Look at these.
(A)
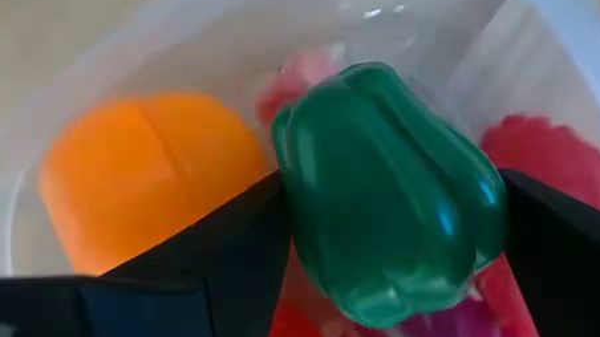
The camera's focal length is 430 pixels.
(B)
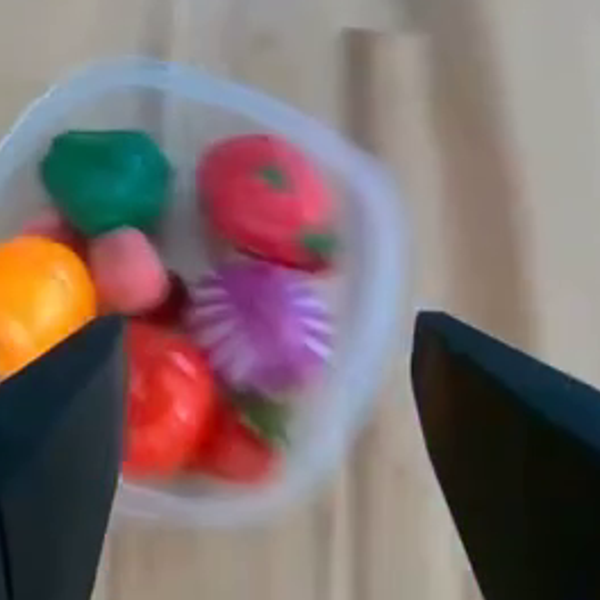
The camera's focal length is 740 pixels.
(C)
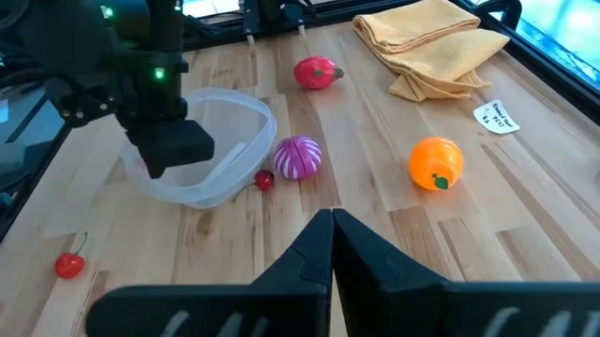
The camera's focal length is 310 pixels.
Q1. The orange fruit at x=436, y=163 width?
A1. 5.3 centimetres.

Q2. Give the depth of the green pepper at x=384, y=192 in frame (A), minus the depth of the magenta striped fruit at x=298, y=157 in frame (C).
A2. -26.5 centimetres.

